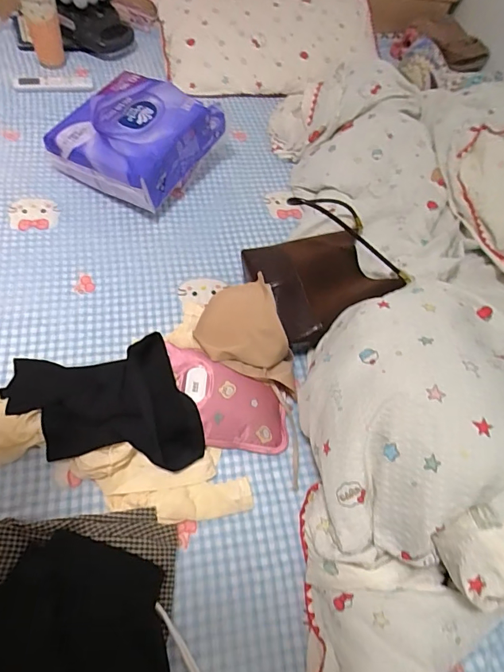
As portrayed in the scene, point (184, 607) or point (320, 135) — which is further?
point (320, 135)

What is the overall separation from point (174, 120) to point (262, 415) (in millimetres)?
632

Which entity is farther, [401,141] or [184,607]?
[401,141]

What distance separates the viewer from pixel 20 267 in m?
0.811

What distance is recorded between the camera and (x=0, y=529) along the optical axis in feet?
1.830

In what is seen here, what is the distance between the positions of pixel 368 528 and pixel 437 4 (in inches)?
68.61

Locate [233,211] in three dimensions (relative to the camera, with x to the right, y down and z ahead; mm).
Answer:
(-44, -290, 978)

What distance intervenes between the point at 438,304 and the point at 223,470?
1.407 feet

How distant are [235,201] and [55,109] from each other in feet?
1.674

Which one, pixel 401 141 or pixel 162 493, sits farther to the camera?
pixel 401 141

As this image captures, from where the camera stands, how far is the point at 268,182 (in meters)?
1.039

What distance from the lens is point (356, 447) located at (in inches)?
20.46

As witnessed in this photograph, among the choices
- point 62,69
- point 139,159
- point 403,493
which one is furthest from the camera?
point 62,69

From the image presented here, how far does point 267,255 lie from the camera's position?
2.681ft

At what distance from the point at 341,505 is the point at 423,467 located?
115 millimetres

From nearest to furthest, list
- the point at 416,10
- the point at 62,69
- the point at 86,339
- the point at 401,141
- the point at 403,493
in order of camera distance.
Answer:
the point at 403,493, the point at 86,339, the point at 401,141, the point at 62,69, the point at 416,10

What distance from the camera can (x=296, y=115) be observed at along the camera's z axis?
40.86 inches

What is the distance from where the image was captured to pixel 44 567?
53.3 cm

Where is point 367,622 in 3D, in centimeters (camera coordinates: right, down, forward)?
(14.1, 35.2, 51.5)

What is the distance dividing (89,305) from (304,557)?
0.575 m

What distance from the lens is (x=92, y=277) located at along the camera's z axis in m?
0.830

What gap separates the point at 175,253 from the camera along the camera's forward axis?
89.8 centimetres

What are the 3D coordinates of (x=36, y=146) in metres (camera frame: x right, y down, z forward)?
(-0.489, -0.430, 0.950)
